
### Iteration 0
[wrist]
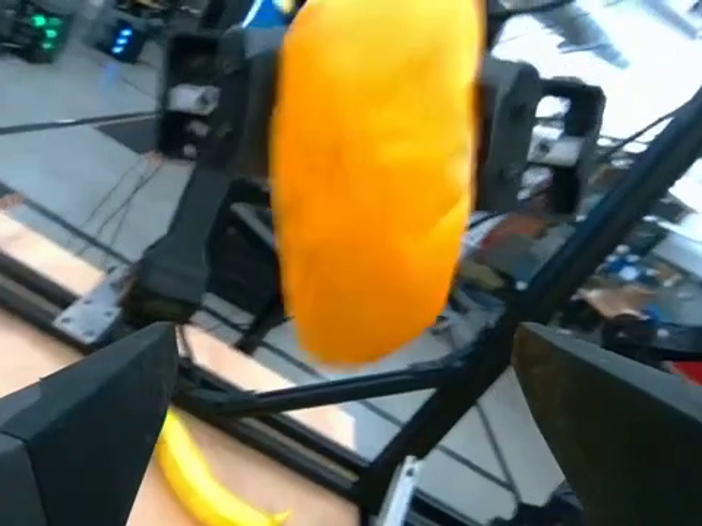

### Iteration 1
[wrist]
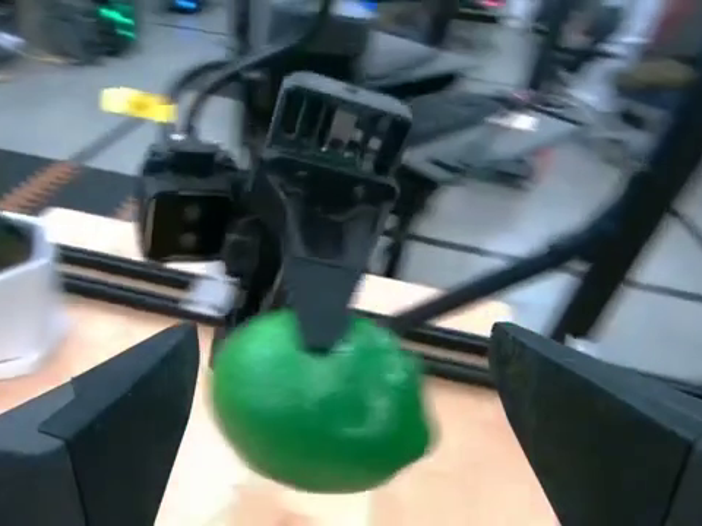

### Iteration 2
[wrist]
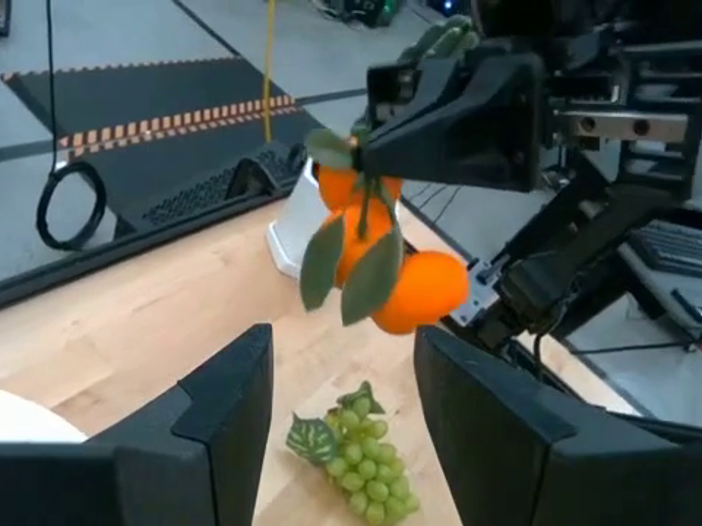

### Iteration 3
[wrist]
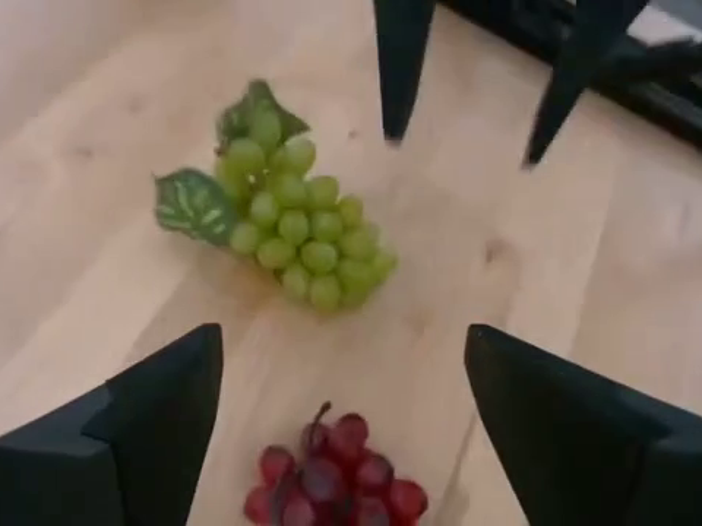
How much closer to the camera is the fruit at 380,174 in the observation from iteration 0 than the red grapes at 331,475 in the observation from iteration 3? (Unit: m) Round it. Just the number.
0.10

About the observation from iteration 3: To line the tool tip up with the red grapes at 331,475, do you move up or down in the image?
down

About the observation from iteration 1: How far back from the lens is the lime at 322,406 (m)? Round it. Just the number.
0.15

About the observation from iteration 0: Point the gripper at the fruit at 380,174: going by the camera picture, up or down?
up

